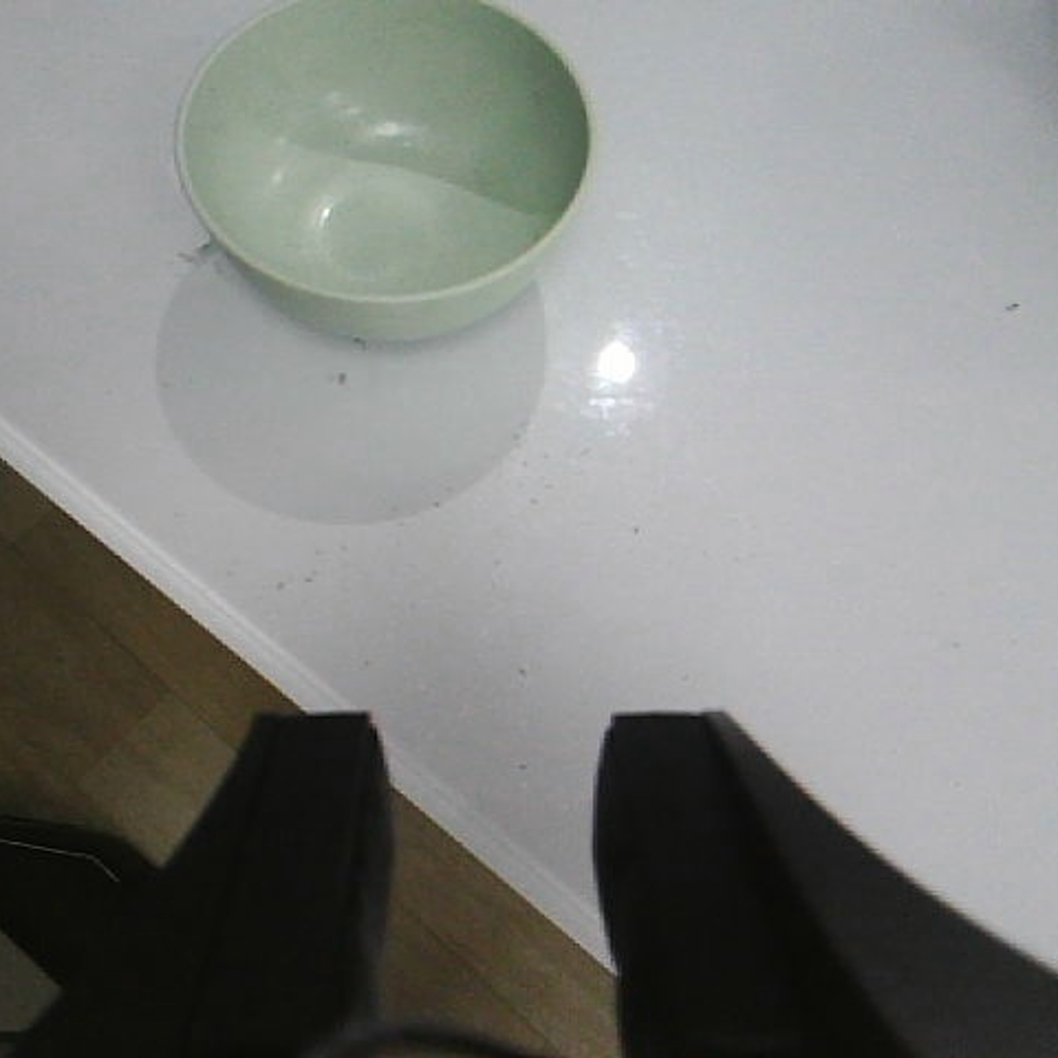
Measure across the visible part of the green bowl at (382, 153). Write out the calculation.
Physical size ≈ 12.7 cm
Edges: (181, 169), (585, 169)
Size in the image = 585 - 181 = 404 px
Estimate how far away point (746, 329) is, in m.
0.391
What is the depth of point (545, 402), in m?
0.376
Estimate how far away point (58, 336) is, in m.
0.382
